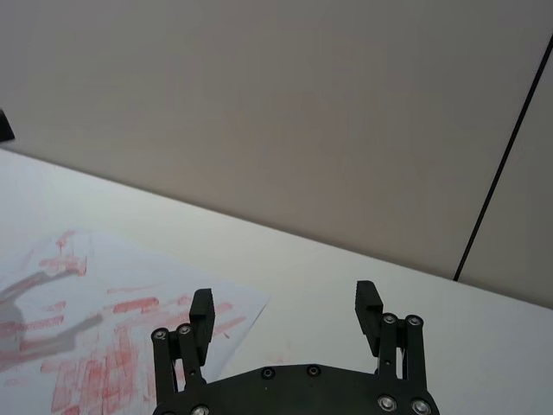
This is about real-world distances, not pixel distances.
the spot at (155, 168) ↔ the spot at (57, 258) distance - 19.6cm
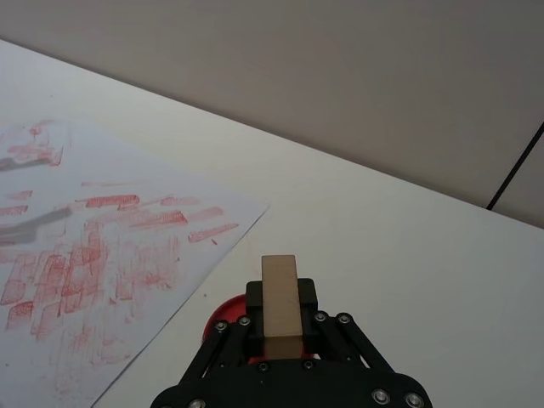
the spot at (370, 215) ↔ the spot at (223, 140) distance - 18.3cm
